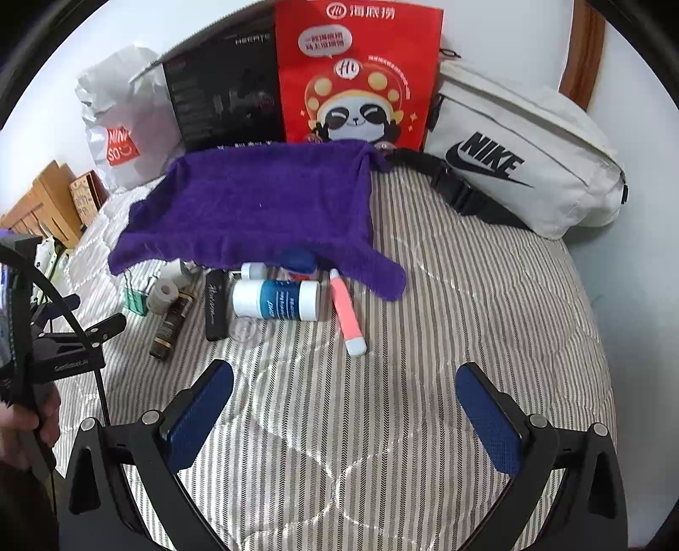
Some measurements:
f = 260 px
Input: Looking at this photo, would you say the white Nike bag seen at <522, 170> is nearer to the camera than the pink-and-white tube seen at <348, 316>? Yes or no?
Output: no
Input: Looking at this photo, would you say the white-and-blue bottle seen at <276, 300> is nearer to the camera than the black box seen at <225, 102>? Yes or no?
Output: yes
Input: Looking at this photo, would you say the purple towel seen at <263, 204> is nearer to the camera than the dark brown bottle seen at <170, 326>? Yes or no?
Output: no
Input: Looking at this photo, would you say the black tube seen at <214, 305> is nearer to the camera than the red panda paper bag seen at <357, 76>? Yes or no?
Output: yes
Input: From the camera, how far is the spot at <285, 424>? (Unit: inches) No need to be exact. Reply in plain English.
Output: From the lens, the spot at <285, 424> is about 7 in away.
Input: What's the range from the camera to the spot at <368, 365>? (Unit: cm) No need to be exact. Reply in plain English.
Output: The range from the camera to the spot at <368, 365> is 22 cm.
